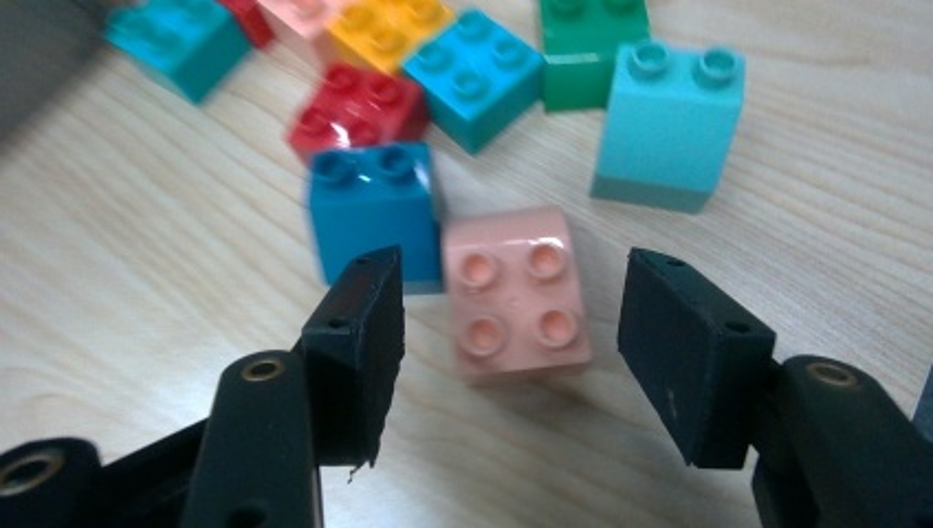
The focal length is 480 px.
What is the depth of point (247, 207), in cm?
15.6
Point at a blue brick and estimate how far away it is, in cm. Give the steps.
Location: (474, 69)
Endpoints: (432, 115), (518, 40)
Apparent span = √((518 − 432)² + (115 − 40)²) = 114 px
True span ≈ 3.4 cm
Depth = focal length × true span / apparent span = 480 × 3.4 / 114 = 14.3 cm
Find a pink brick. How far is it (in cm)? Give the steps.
Location: (509, 265)
Endpoints: (502, 215), (525, 372)
Apparent span = √((525 − 502)² + (372 − 215)²) = 159 px
True span ≈ 4.0 cm
Depth = focal length × true span / apparent span = 480 × 4.0 / 159 = 12.1 cm
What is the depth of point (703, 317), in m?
0.070
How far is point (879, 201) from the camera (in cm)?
13.3
